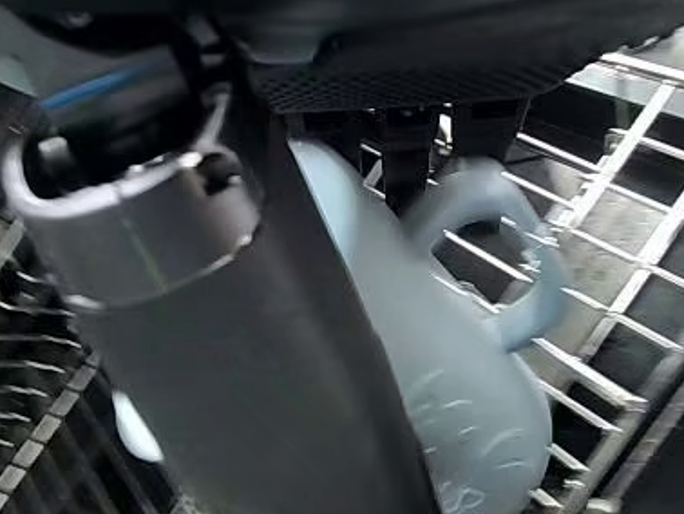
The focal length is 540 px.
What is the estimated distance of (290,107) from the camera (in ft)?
0.265

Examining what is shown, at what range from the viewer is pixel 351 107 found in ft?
0.270

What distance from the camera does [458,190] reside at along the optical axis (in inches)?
4.59

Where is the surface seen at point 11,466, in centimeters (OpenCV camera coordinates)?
(-23.2, 14.7, 38.5)

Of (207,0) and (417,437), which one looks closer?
(207,0)

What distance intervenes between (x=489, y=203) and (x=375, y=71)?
6.0cm

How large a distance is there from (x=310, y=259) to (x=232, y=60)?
0.024m

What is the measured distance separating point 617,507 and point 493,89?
180 millimetres

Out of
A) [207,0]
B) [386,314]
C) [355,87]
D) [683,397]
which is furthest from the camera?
[683,397]

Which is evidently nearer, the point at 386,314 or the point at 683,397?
the point at 386,314

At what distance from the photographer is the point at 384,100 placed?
0.260ft

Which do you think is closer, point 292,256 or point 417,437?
point 292,256

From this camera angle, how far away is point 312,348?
0.066 m

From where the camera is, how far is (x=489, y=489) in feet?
0.414

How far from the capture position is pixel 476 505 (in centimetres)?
12.7

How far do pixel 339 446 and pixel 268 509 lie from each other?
0.014 m

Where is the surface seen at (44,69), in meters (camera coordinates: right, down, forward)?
(-0.030, -0.019, 0.055)

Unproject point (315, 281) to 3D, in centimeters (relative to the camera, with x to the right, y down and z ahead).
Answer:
(-0.3, 0.3, 6.6)

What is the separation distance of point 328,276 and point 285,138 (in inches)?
0.69

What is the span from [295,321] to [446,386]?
0.063 meters

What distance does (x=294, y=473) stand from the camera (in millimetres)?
73

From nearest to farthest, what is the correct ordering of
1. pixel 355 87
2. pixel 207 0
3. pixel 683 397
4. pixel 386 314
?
pixel 207 0, pixel 355 87, pixel 386 314, pixel 683 397

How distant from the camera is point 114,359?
6.4cm
